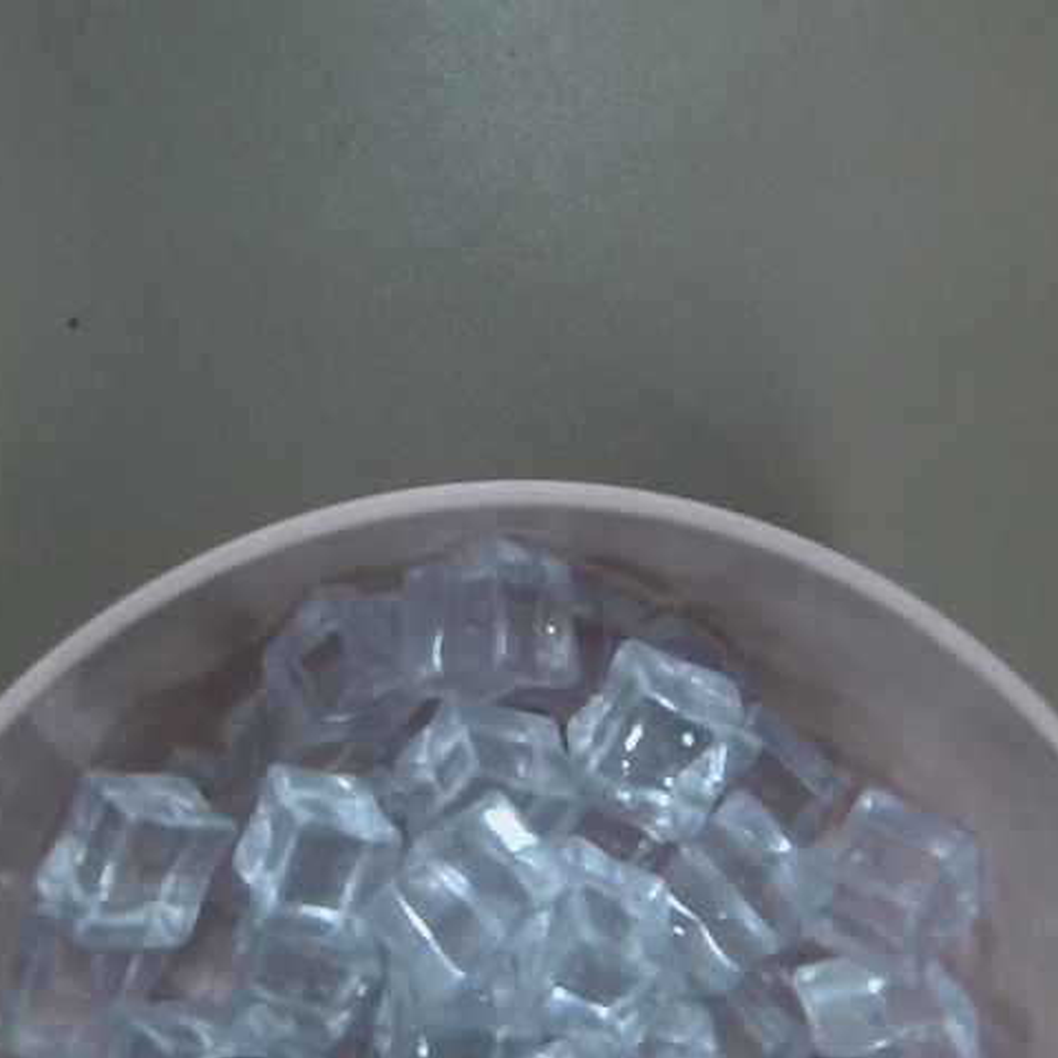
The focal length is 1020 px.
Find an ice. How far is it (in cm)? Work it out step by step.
Location: (127, 873)
Endpoints: (65, 829), (203, 894)
Apparent span = √((203 - 65)² + (894 - 829)²) = 153 px
True span ≈ 2.7 cm
Distance from the camera = focal length × true span / apparent span = 1020 × 2.7 / 153 = 18.0 cm
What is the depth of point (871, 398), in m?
0.24
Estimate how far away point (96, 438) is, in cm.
23.7
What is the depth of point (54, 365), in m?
0.24
